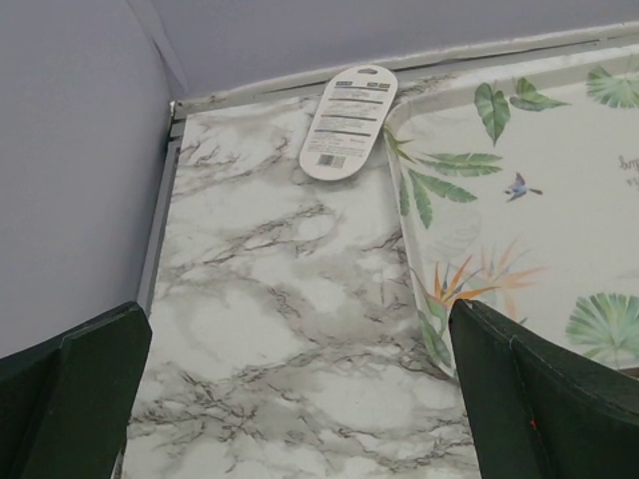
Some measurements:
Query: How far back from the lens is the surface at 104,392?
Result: 11.8 centimetres.
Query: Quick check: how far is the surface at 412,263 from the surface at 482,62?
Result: 27.8 centimetres.
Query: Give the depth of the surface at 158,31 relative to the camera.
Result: 58.6 centimetres.
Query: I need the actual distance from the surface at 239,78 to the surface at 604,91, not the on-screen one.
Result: 40.1 centimetres.
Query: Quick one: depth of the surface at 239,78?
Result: 63.7 centimetres.
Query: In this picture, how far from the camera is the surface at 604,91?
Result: 50.7 centimetres.
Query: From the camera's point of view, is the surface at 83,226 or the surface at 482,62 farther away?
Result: The surface at 482,62.
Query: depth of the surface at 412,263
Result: 44.1 centimetres.
